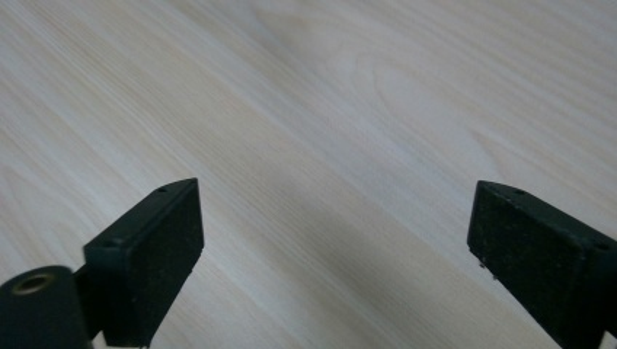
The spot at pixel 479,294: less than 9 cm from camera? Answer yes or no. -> No.
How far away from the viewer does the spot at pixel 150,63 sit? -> 20.3 cm.
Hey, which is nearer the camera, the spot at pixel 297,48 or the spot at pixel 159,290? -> The spot at pixel 159,290.
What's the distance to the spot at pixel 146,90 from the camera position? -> 19.8 cm.
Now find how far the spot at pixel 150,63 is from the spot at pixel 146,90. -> 2.0 cm.
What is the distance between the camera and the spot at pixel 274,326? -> 15.9 cm.
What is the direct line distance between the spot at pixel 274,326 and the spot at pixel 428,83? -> 16.2 cm.
